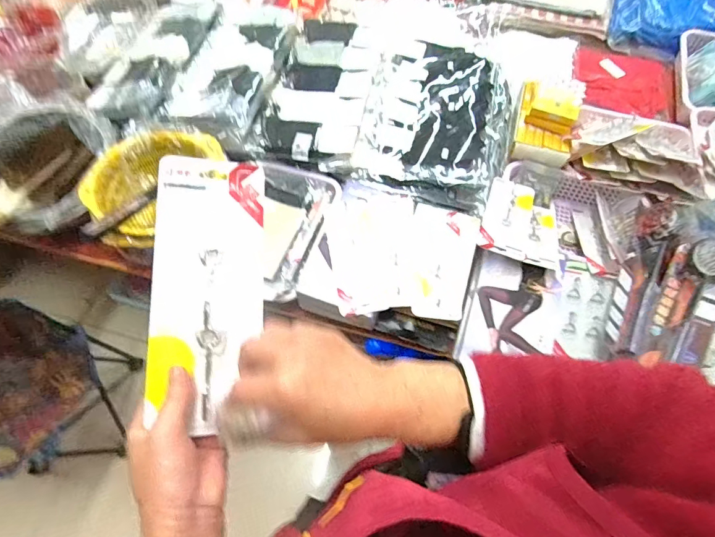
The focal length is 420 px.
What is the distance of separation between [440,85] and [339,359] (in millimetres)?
843

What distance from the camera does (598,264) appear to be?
83.3 centimetres

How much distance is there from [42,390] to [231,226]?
3.317 ft

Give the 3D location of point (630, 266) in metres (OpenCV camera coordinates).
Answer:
(0.542, -0.004, 0.819)

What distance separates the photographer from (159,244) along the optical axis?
0.36m

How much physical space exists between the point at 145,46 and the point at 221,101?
31.1 cm

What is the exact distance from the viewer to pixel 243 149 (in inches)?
37.80

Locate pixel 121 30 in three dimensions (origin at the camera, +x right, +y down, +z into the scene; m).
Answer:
(-0.649, -0.654, 1.182)

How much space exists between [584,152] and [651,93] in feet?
1.45

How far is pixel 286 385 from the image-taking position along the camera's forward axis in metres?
0.30

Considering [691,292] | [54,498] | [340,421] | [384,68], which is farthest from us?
[54,498]

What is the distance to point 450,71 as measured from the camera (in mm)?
993

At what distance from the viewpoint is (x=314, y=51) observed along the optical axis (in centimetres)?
106.4

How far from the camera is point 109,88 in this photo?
1.03 metres

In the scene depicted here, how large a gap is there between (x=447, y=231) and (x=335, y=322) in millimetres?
290

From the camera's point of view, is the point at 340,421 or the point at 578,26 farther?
the point at 578,26

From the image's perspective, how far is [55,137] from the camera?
990 mm

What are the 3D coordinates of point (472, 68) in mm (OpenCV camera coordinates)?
(274, -473, 991)

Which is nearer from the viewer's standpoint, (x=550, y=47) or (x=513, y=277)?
(x=513, y=277)

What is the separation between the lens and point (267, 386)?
0.30m

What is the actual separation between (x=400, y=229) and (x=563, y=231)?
40.7 centimetres

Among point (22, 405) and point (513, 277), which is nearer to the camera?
point (513, 277)

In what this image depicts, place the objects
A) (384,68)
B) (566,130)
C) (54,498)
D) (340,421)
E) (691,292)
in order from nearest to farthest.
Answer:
(340,421)
(691,292)
(566,130)
(384,68)
(54,498)
